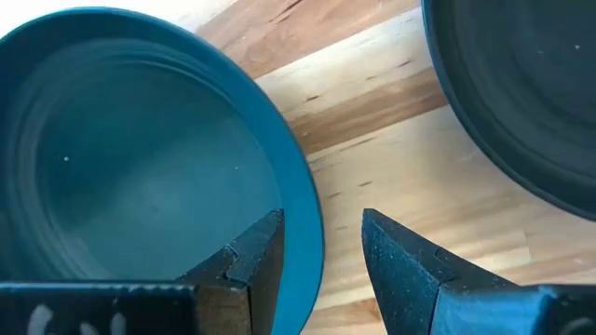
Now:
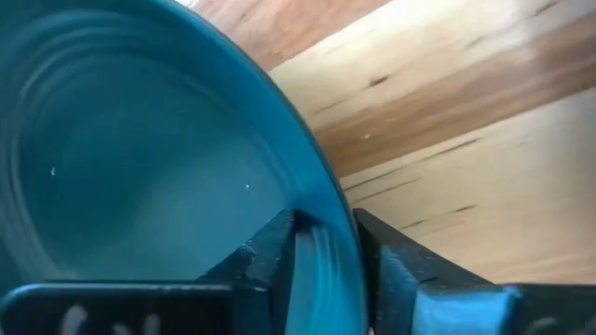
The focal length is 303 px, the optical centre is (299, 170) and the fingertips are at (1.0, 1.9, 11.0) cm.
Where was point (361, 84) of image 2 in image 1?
[302, 99]
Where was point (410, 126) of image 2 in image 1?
[332, 128]
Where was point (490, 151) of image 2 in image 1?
[380, 145]
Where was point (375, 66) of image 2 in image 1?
[310, 89]
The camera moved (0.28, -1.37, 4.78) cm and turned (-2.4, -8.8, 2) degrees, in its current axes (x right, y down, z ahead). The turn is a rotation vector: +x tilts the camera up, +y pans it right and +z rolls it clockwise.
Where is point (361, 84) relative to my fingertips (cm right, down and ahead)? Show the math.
Match in image 1: (302, 99)
Lens distortion: small
With the camera's turn undone = (302, 99) rotated by (2.4, 8.8, -2) degrees = (346, 84)
Disparity in x = 346 - 361 = -15 px
Pixels from centre = 346 - 299 = 47 px
Depth = (focal length · move right - pixels from centre · move ahead) / disparity = (303 · 0.28 - 47 · 4.78) / (-15) = (84.84 - 224.66) / (-15) = -139.82 / (-15) = 9.3 cm
Right of the camera = (x - centre x) · depth / focal length = (361 - 299) · 9.3 / 303 = 1.9 cm
Down from the camera = (y - centre y) · depth / focal length = (84 - 170) · 9.3 / 303 = -2.6 cm
From the fingertips = (right, down, depth) - fingertips = (1.9, -2.6, 9.3) - (1.0, 1.9, 11.0) = (0.9, -4.5, -1.7) cm
Between the fingers? no
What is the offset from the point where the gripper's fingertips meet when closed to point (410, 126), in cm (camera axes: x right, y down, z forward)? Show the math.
Match in image 1: (332, 128)
Lens distortion: small
With the camera's turn undone = (332, 128) rotated by (2.4, 8.8, -2) degrees = (379, 112)
Disparity in x = 379 - 410 = -31 px
Pixels from centre = 379 - 299 = 80 px
Depth = (focal length · move right - pixels from centre · move ahead) / disparity = (303 · 0.28 - 80 · 4.78) / (-31) = (84.84 - 382.4) / (-31) = -297.56 / (-31) = 9.6 cm
Right of the camera = (x - centre x) · depth / focal length = (410 - 299) · 9.6 / 303 = 3.5 cm
Down from the camera = (y - centre y) · depth / focal length = (126 - 170) · 9.6 / 303 = -1.4 cm
From the fingertips = (right, down, depth) - fingertips = (3.5, -1.4, 9.6) - (1.0, 1.9, 11.0) = (2.5, -3.3, -1.4) cm
Between the fingers? no
